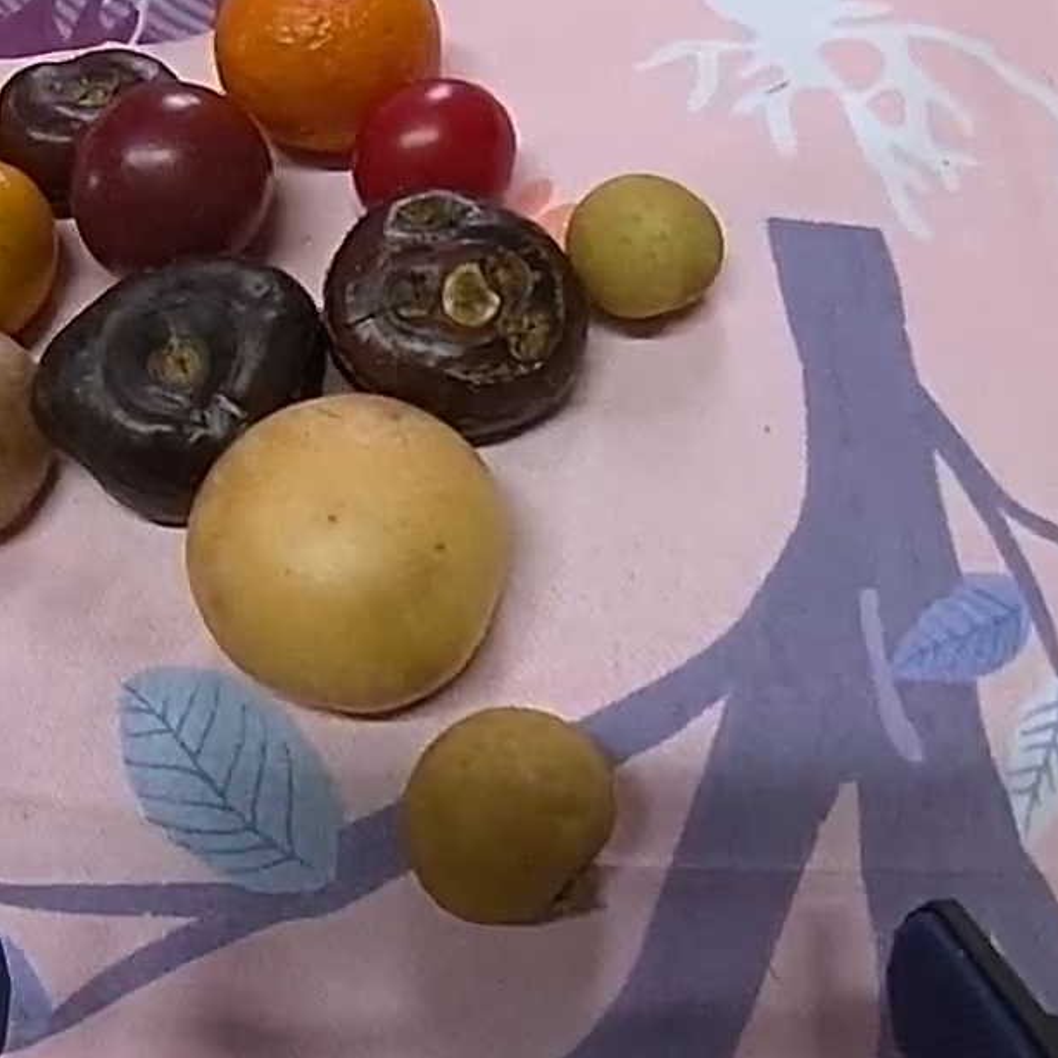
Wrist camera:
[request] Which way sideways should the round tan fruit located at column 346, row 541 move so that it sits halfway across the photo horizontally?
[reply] Right.
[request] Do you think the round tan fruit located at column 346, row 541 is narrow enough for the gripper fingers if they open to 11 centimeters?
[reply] Yes.
